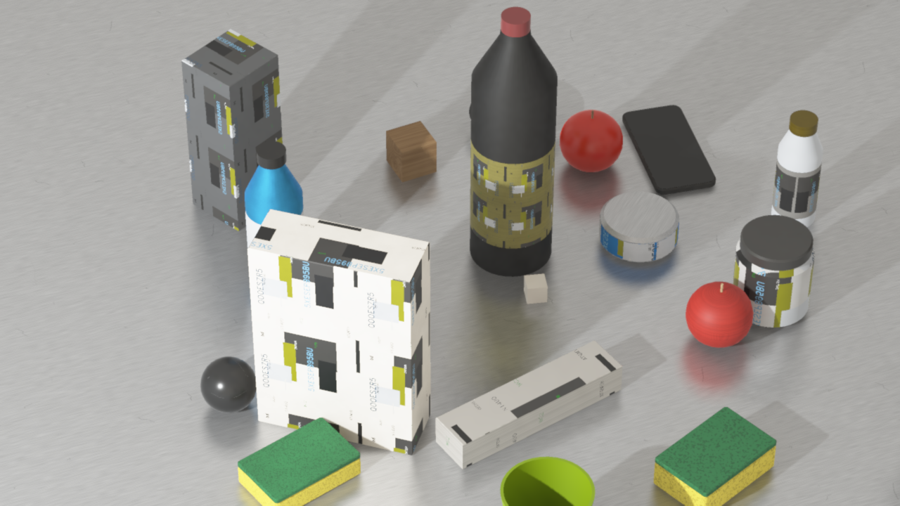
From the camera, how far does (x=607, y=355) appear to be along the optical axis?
107.06 inches

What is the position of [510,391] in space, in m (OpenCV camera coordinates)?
(0.061, 0.137, 2.680)

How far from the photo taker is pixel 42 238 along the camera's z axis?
2905mm

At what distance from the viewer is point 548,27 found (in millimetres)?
3192

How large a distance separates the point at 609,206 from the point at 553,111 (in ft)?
0.613

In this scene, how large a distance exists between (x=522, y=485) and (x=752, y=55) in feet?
2.640

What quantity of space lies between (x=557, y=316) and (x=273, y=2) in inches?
25.24

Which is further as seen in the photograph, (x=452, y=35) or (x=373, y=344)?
(x=452, y=35)

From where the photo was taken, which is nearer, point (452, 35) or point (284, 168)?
point (284, 168)

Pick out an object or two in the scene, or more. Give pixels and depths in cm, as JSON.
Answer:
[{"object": "phone", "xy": [669, 150], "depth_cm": 300.6}]

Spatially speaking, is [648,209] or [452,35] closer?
[648,209]

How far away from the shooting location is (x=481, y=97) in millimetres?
2719

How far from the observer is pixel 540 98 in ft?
8.897

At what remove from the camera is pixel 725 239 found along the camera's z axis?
2.905 metres

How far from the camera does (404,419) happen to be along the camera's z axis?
2.630 metres

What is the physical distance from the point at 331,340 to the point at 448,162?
466 mm

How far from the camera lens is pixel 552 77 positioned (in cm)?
272.5

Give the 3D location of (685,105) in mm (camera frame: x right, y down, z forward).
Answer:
(269, -169, 3080)
